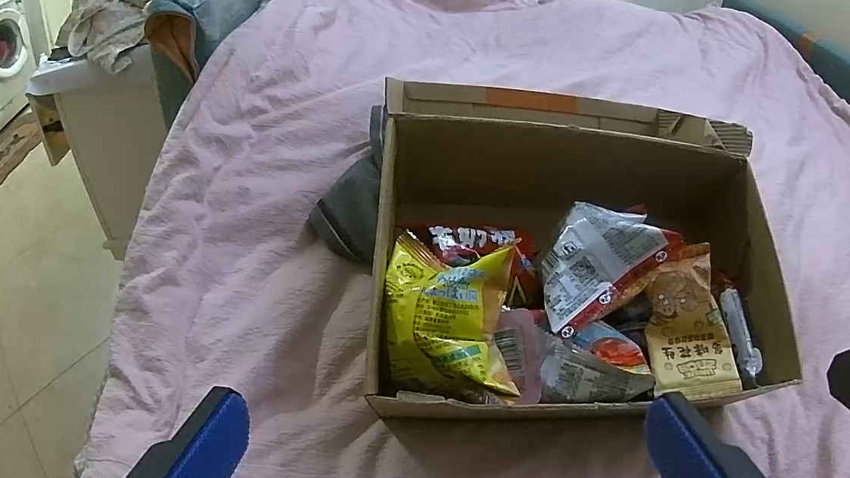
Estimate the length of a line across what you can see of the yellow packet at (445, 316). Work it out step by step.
Physical span ≈ 5.8 cm
Endpoints: (386, 318), (497, 315)
Apparent span = sqrt((497 - 386)^2 + (318 - 315)^2) = 111 px
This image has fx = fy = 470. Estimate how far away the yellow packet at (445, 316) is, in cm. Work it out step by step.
Distance = focal length * physical span / apparent span = 470 * 5.8 / 111 = 24.6 cm
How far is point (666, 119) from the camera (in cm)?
45.6
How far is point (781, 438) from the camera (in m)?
0.29
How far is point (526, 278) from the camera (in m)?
0.32
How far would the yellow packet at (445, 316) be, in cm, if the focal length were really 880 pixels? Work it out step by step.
Distance = focal length * physical span / apparent span = 880 * 5.8 / 111 = 46.0 cm
